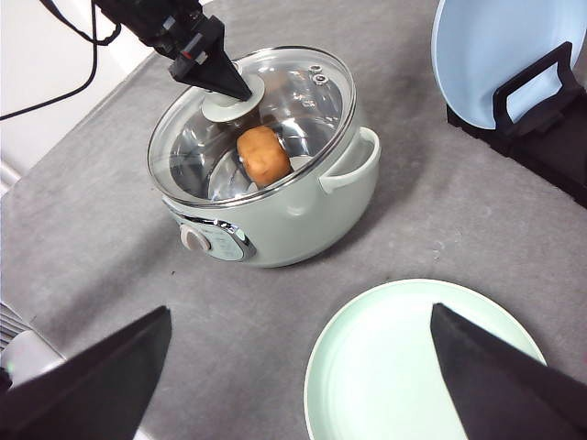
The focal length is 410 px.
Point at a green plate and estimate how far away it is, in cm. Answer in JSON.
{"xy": [373, 387], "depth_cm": 37.3}
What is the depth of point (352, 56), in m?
0.689
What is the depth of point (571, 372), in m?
0.338
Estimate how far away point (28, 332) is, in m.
0.560
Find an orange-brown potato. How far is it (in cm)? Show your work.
Pixel: (266, 160)
Opposite edges: (244, 164), (281, 146)
Size in pixels = √((281 − 244)² + (164 − 146)²) = 41 px
Physical size ≈ 4.7 cm
Distance = focal length × physical size ÷ size in pixels = 410 × 4.7 ÷ 41 = 47.0 cm
